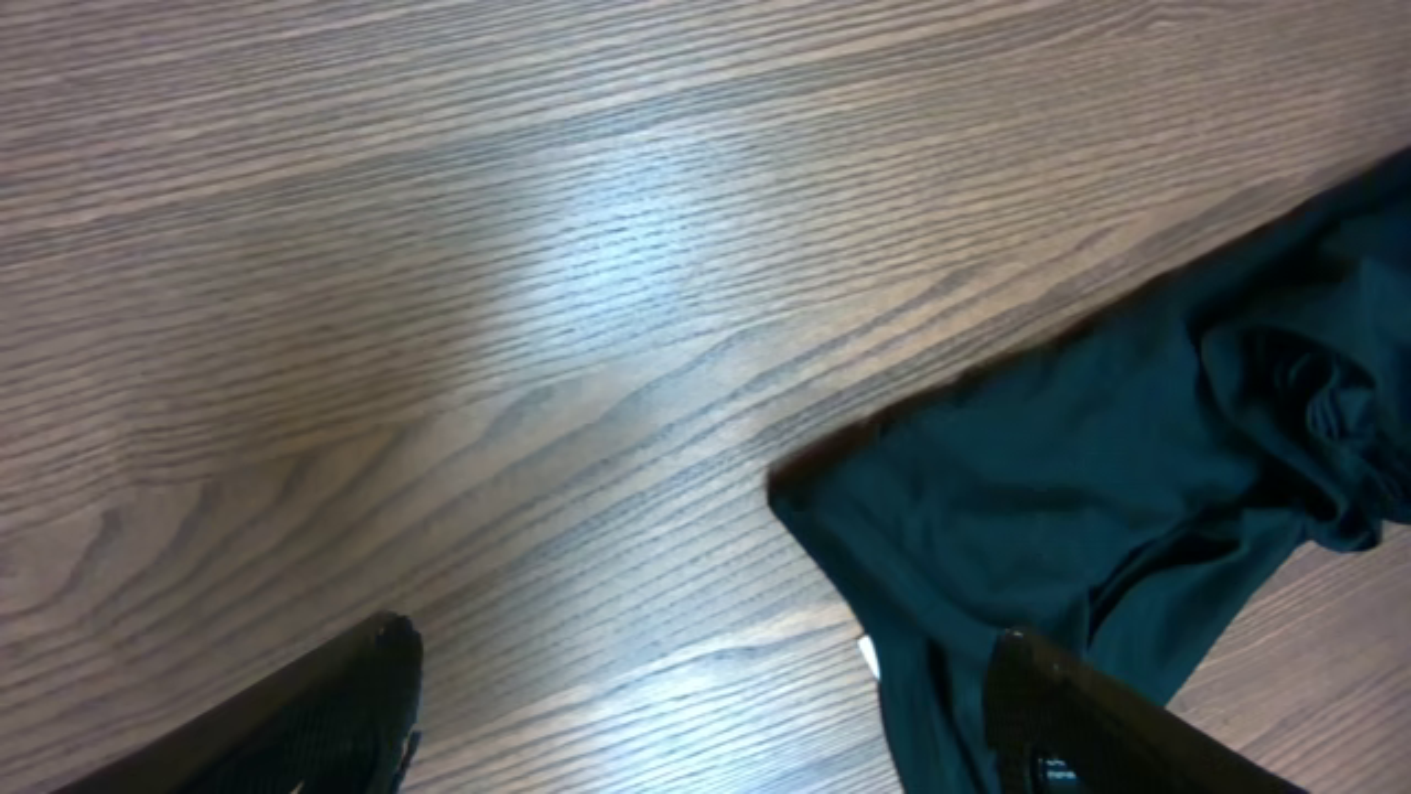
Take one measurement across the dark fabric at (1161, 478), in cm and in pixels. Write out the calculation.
Physical size ≈ 14.9 cm
Edge pixels: (1085, 330), (1232, 616)
Apparent size = sqrt((1232 - 1085)^2 + (616 - 330)^2) = 322 px
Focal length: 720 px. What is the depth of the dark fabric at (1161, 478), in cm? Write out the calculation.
Distance from the camera = focal length * physical size / apparent size = 720 * 14.9 / 322 = 33.3 cm
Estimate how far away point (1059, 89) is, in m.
0.31
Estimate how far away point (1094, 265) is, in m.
0.32
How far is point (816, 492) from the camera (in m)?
0.29
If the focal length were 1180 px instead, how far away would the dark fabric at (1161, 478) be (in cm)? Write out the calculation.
Distance from the camera = focal length * physical size / apparent size = 1180 * 14.9 / 322 = 54.6 cm
